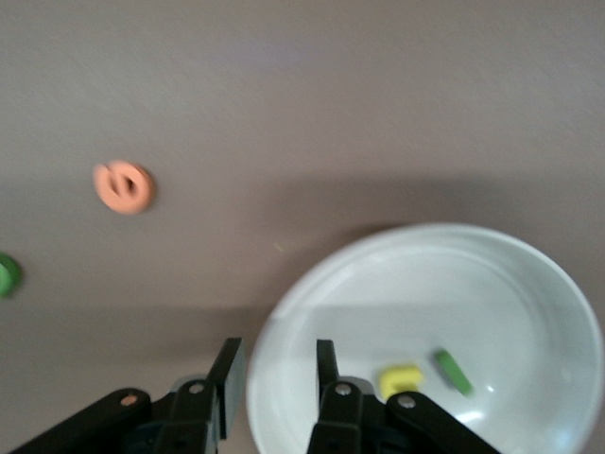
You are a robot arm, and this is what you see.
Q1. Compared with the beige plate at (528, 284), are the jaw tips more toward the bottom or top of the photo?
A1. Bottom.

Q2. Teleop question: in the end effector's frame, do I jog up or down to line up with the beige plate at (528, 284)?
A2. Up.

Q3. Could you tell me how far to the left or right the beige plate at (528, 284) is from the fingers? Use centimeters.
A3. 13.5 cm to the right.

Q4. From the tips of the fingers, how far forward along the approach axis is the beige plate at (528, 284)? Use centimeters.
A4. 3.9 cm.

